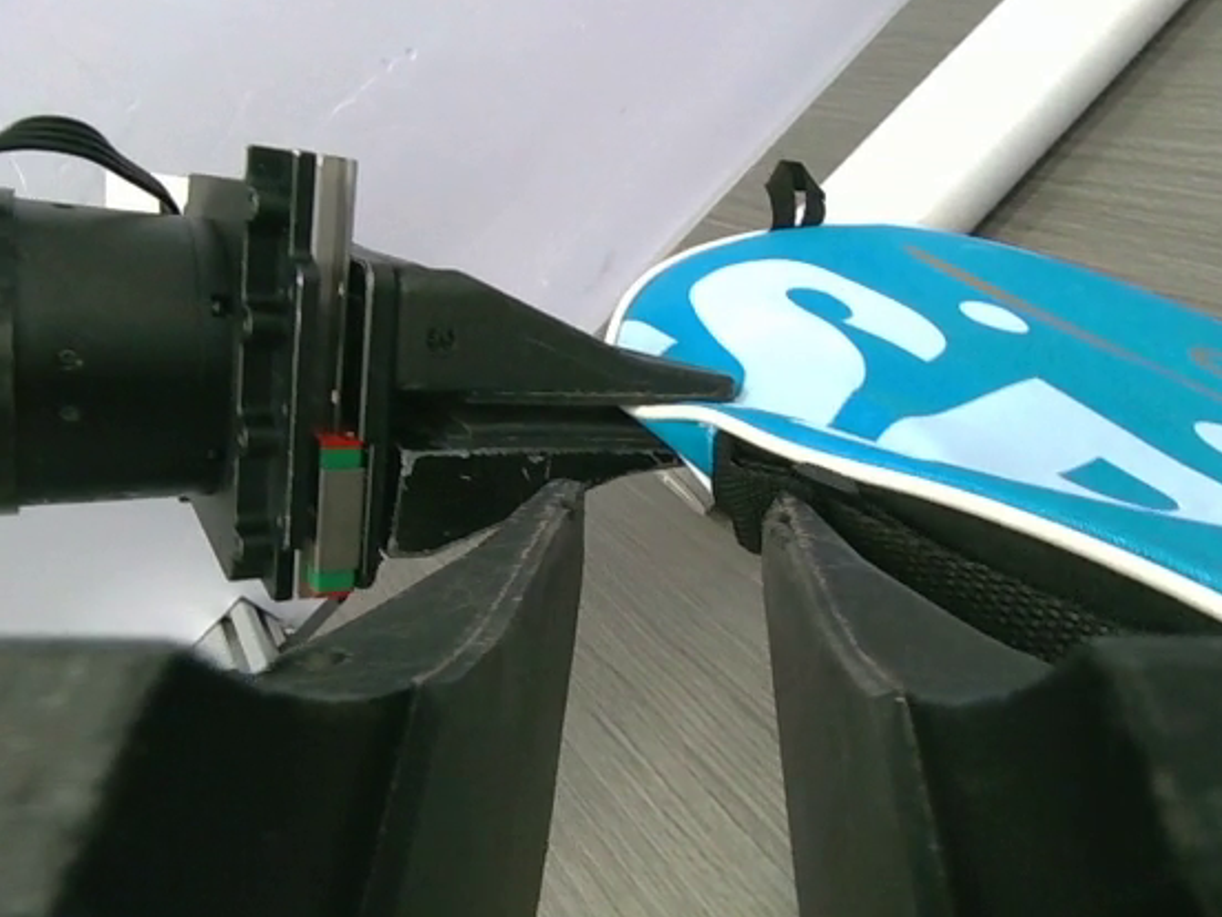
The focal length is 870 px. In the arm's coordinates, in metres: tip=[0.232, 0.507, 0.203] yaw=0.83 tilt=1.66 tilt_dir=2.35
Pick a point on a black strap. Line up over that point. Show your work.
Black strap: pixel (793, 182)
Where the gripper would land: (972, 841)
Gap right in the picture: about 0.017 m (as if seen from straight overhead; perspective puts the point's pixel left of the landing spot)
Gap up in the picture: about 0.173 m
Picture right, in the arm's axes = (cos(yaw), sin(yaw)) = (cos(0.83), sin(0.83)) = (0.675, 0.738)
Picture up, in the arm's axes = (-sin(yaw), cos(yaw)) = (-0.738, 0.675)
Move = gap right * picture right + gap up * picture up = 0.017 * (0.675, 0.738) + 0.173 * (-0.738, 0.675) = (-0.116, 0.129) m
New position = tip + move = (0.232, 0.507) + (-0.116, 0.129) = (0.116, 0.636) m
Distance to move = sqrt((-0.116)^2 + 0.129^2) = 0.173 m
Lined up to begin with (within 0.02 m)? 0.173 >= 0.02, so no
